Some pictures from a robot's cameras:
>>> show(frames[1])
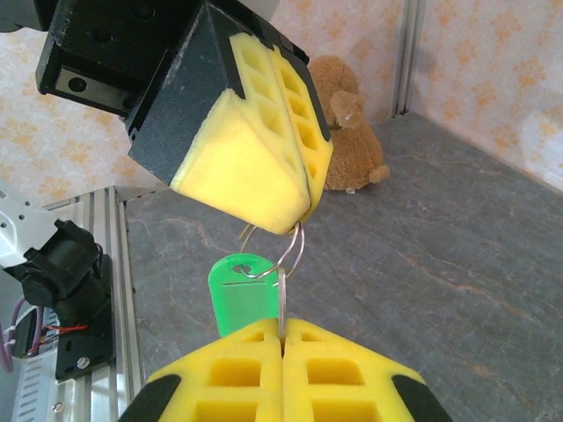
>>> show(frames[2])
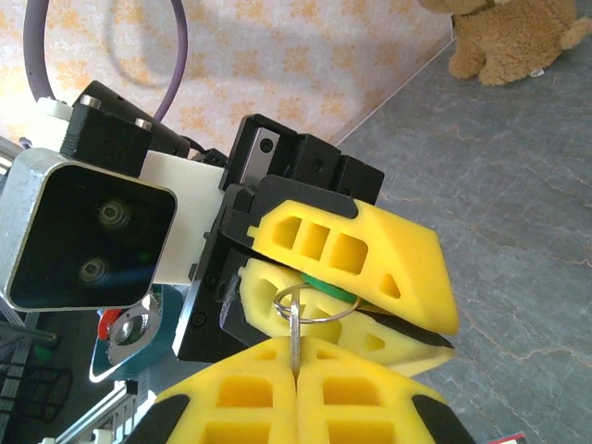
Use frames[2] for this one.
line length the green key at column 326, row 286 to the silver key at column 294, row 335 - 2.6 cm.
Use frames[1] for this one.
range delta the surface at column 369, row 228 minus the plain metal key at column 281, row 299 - 47.8 cm.
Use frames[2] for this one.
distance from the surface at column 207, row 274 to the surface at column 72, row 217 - 5.0 cm.
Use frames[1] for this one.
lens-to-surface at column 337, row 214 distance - 60.3 cm.
